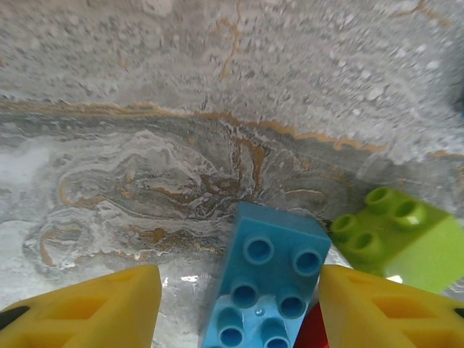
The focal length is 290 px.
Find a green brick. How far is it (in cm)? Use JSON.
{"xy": [402, 237], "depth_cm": 8.6}
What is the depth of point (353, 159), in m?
0.107
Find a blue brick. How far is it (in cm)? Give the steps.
Pixel: (278, 250)
Opposite edges: (223, 273), (310, 299)
Span in the image = sqrt((310 - 223)**2 + (299 - 273)**2) = 91 px
Physical span ~ 3.0 cm
Distance from the camera = focal length * physical span / span in the image = 290 * 3.0 / 91 = 9.6 cm
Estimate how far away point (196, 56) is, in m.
0.099
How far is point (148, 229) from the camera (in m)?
0.111
